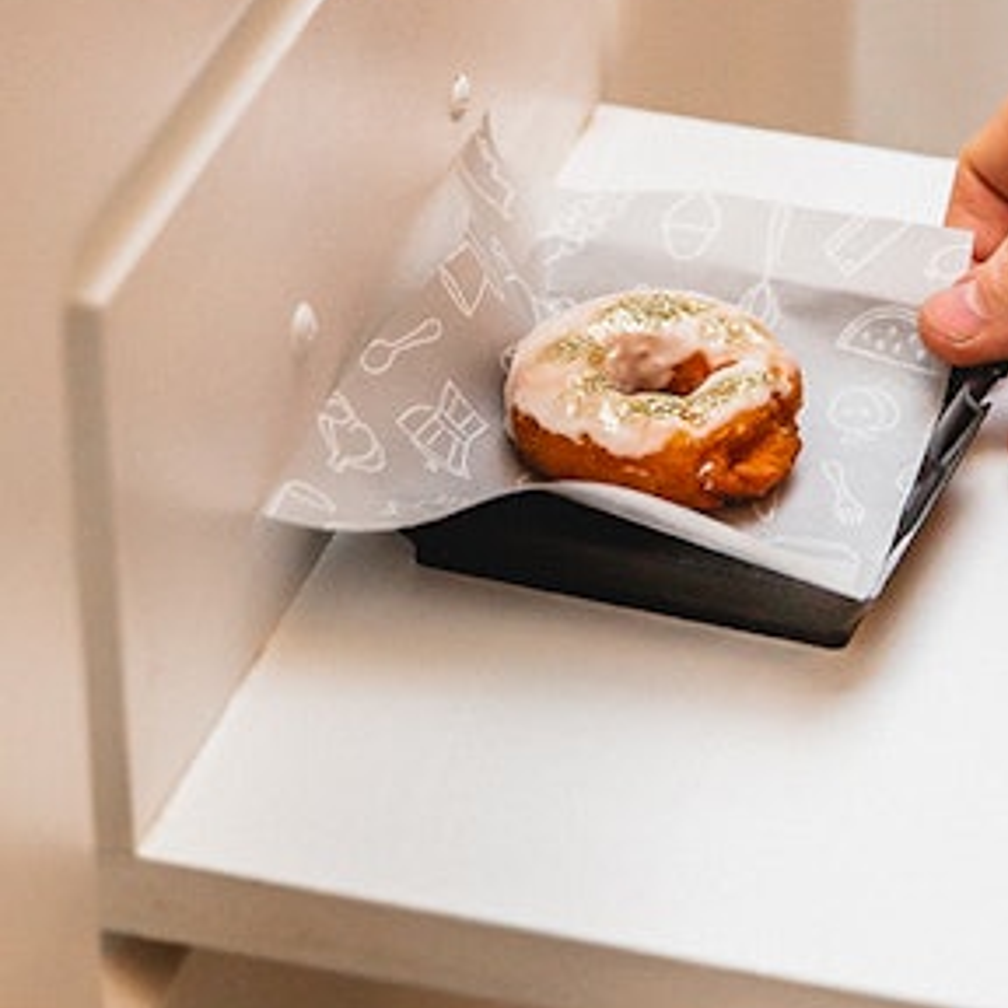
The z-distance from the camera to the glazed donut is 122 cm.
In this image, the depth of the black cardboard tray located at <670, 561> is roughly 118 cm.
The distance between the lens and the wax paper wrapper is 132 cm.
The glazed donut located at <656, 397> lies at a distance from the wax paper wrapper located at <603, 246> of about 11 cm.
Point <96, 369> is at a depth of 107 cm.
